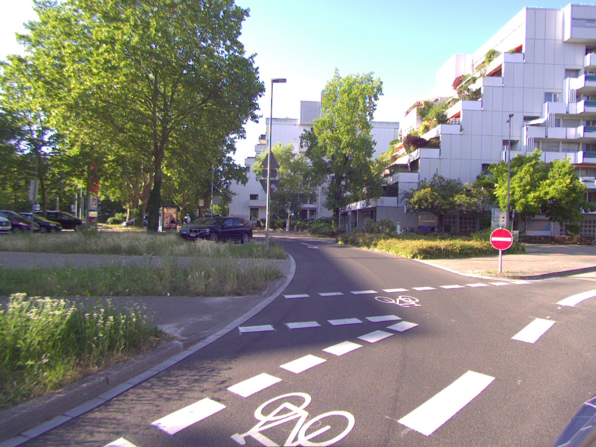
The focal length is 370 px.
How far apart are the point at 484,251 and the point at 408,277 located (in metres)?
9.61

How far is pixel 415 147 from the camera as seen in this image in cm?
4335

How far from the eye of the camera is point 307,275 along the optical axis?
9.98m

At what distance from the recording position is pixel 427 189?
34.2 metres

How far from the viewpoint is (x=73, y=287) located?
6.75 meters

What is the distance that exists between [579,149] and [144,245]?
156 feet

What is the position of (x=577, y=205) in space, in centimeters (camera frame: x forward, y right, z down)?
(3340, 2533, -159)

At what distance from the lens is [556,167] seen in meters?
32.8

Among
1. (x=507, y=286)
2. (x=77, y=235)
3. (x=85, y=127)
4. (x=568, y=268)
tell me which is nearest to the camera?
(x=507, y=286)

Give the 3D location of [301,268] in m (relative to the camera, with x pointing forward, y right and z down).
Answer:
(11.55, 0.13, 1.33)

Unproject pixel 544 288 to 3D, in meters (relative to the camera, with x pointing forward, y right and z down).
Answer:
(8.23, 5.50, 1.38)

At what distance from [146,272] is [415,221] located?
38137 mm

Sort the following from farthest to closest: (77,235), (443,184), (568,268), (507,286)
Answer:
1. (443,184)
2. (77,235)
3. (568,268)
4. (507,286)

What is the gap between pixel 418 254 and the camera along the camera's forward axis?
14899 millimetres

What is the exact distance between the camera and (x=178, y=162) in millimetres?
30938

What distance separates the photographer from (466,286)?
8.36m

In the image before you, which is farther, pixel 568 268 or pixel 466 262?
pixel 466 262

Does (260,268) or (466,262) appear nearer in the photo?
(260,268)

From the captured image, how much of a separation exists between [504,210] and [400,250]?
24.2m

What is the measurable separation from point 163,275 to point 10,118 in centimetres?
2597

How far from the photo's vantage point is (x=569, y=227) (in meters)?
35.3

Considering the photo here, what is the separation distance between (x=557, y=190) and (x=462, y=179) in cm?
1113
